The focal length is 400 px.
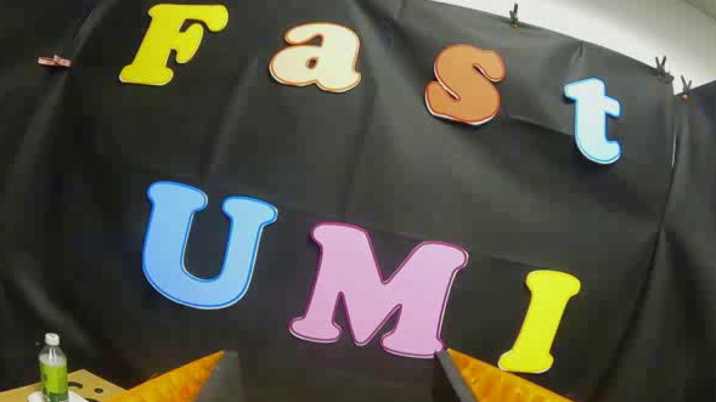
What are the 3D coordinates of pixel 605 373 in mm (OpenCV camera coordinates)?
(651, 515, 799)

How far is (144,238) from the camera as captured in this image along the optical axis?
87.8cm

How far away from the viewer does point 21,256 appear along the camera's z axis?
0.83 meters

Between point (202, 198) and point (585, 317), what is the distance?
0.98 m

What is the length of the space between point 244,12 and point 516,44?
0.76 meters

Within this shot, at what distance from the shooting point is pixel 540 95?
0.91 m

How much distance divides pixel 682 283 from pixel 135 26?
182.0 cm

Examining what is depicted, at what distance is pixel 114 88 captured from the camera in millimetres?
952

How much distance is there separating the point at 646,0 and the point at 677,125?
0.76 metres

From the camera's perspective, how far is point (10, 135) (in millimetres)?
810

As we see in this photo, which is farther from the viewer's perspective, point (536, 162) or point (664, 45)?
point (664, 45)

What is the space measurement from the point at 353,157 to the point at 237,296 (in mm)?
450

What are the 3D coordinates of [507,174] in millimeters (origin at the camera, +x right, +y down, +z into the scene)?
(349, -71, 882)

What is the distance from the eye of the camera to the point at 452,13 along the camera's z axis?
0.97m

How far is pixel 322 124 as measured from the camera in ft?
3.00

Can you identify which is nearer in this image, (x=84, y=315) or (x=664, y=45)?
(x=84, y=315)

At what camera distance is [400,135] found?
904mm

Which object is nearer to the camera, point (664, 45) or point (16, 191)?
point (16, 191)

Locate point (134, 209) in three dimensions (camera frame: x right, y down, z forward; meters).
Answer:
(-0.560, 0.025, 0.890)

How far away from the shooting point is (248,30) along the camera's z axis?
973 mm

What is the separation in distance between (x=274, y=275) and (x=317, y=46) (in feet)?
2.16
